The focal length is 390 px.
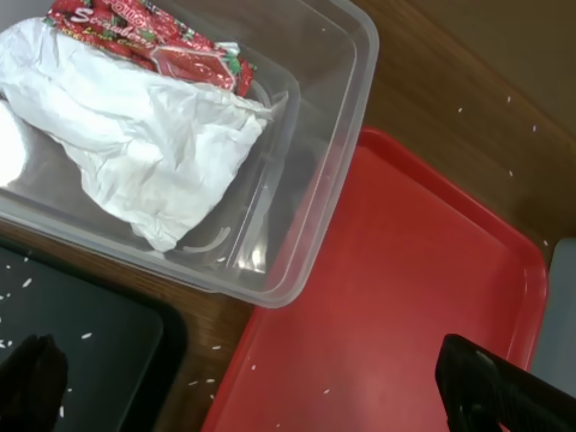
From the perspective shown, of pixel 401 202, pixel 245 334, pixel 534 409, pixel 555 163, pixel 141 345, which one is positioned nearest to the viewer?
pixel 534 409

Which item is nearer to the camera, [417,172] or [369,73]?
[369,73]

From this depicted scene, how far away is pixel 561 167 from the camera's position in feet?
1.610

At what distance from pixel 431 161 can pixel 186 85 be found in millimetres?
257

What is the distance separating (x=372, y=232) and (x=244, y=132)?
154 millimetres

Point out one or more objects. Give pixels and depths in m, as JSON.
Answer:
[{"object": "white napkin", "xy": [155, 151], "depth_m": 0.251}, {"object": "red wrapper", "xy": [149, 34], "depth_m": 0.256}]

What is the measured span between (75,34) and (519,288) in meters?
0.471

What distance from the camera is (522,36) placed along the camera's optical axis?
474 mm

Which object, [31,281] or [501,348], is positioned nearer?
[31,281]

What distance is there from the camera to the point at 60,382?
90 mm

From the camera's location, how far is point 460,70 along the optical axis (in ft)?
1.403

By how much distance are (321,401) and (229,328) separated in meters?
0.101

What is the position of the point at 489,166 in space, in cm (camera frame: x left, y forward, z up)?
(-21.3, 43.5, 5.3)

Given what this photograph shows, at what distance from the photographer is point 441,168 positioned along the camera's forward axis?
1.321 ft

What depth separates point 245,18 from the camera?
27.7 centimetres

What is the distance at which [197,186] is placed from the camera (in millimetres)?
264

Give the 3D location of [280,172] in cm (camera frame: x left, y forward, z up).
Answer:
(0.7, 31.3, 3.5)

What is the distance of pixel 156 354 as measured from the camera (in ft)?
0.872
